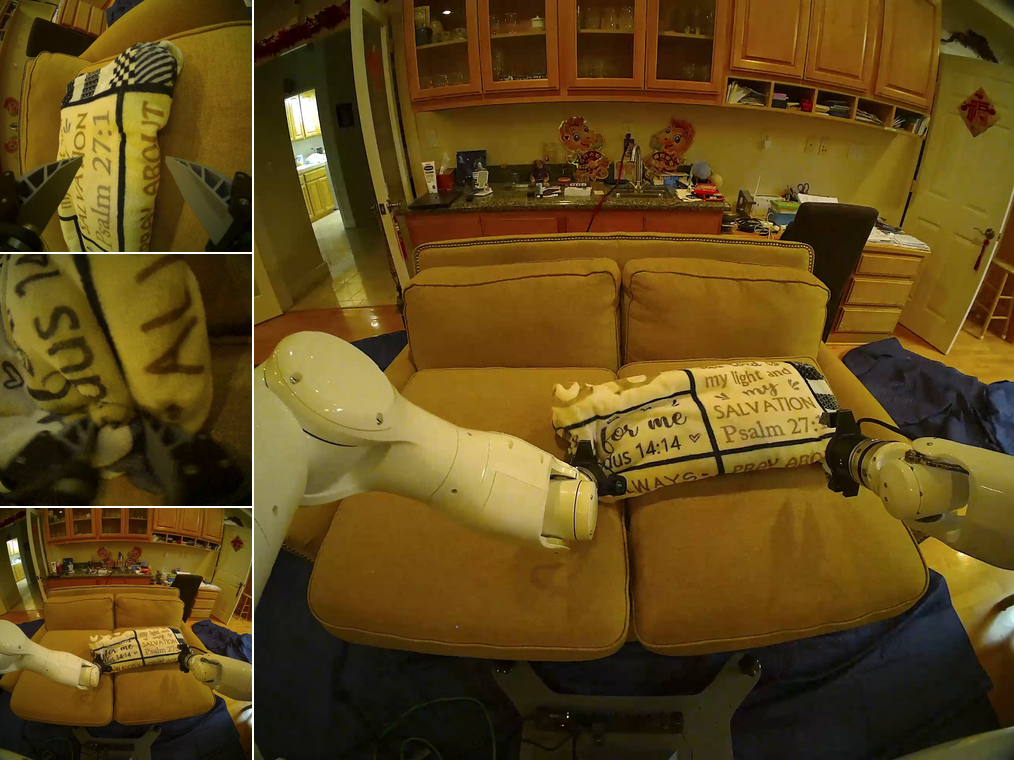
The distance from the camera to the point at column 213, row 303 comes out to 66 mm.
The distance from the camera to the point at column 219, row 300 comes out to 63 mm.
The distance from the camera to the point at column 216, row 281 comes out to 56 mm.
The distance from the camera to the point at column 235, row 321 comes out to 64 mm.
